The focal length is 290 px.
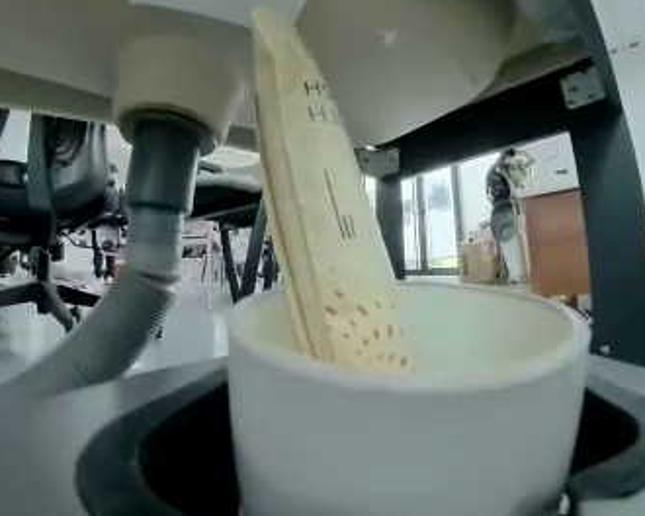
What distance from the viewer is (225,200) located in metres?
0.770

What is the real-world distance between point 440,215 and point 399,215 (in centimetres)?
453.8

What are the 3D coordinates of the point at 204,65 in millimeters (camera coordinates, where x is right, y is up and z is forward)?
(-71, 103, 145)

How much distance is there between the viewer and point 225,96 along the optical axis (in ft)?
0.552

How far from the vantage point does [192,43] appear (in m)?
0.134

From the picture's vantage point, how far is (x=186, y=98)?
0.485ft

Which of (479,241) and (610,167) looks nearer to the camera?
(610,167)

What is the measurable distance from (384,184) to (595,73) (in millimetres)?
351

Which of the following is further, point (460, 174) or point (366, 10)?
point (460, 174)

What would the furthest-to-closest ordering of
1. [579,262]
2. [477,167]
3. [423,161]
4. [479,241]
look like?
[477,167] → [479,241] → [579,262] → [423,161]

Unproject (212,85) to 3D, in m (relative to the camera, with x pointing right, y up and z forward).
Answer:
(-0.068, 0.097, 0.155)

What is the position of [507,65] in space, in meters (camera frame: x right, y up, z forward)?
(0.208, 0.227, 0.255)

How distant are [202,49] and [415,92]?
154 mm

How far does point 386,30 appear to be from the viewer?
0.138 m

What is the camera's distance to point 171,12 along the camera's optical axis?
0.114 meters

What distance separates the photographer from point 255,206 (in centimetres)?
78.2

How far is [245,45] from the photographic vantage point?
14.0 centimetres

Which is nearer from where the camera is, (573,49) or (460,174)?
(573,49)

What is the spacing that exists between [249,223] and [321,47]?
877 mm

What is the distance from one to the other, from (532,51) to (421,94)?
18.3cm

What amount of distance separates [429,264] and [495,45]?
496.9 cm

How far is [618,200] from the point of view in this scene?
0.191m

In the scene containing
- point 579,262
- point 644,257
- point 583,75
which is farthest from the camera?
point 579,262
